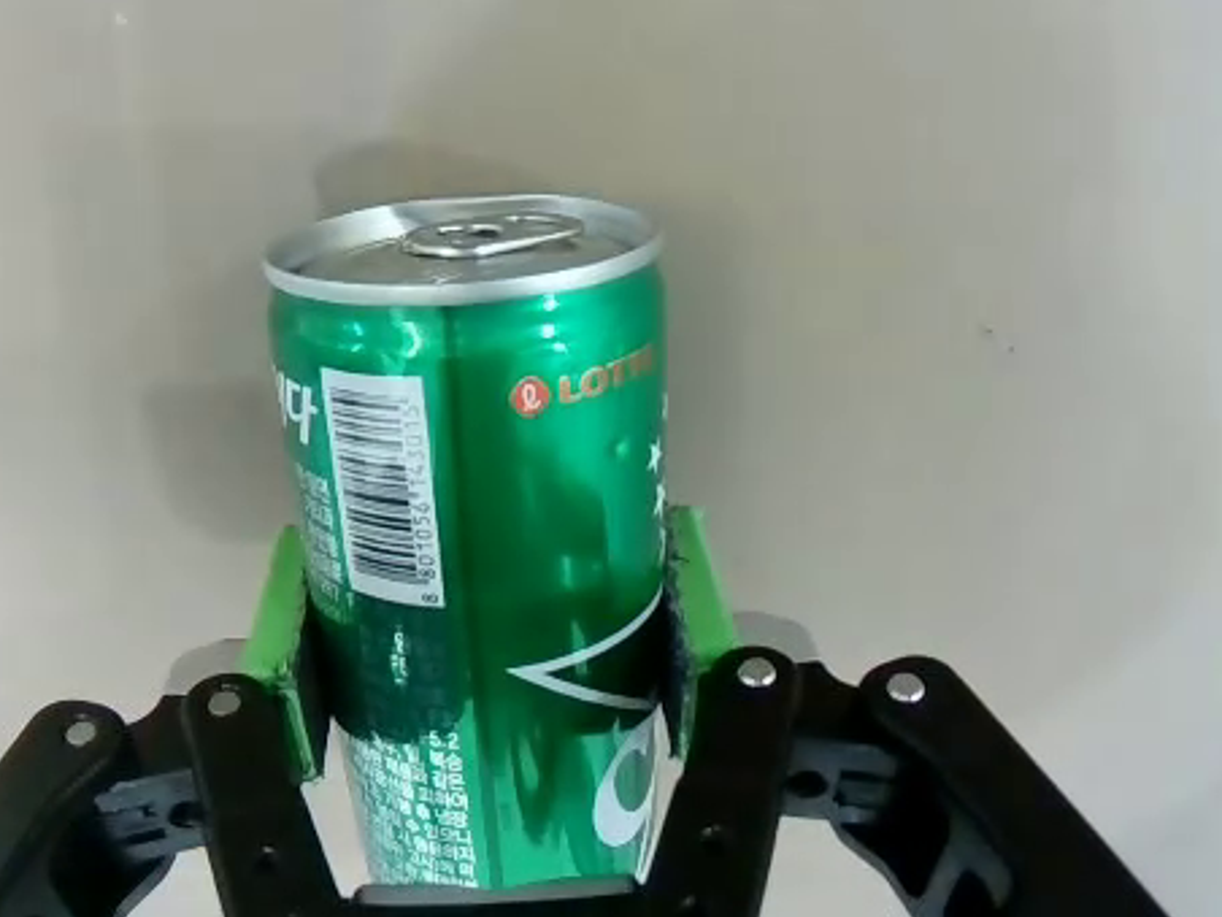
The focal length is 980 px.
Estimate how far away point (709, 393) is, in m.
0.155
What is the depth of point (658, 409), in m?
0.132
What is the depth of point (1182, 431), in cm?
14.2
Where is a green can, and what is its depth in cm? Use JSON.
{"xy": [471, 344], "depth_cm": 11.7}
